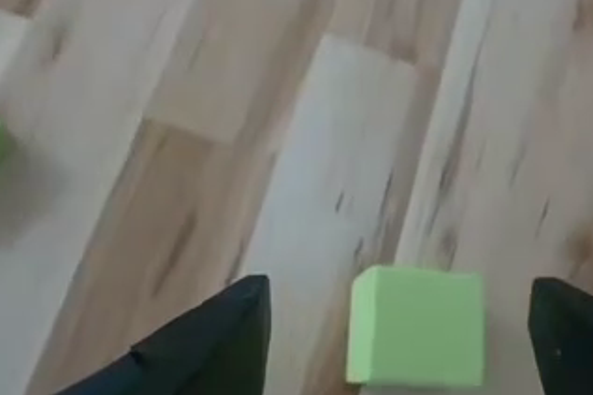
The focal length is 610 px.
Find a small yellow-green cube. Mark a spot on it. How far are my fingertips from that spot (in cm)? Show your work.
Where the fingertips would meet: at (411, 308), depth ≈ 11.0 cm
Small yellow-green cube: at (416, 326), depth ≈ 15.5 cm
Ahead = object depth − fingertip depth = 15.5 − 11.0 = 4.5 cm
Right of the fingertips ≈ 0.5 cm
Down from the fingertips ≈ 1.3 cm
Total distance = √(ahead² + right² + down²) = √(4.5² + 0.5² + 1.3²) = 4.7 cm
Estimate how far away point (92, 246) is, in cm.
17.0
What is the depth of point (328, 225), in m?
0.185
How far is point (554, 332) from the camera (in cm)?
9.7
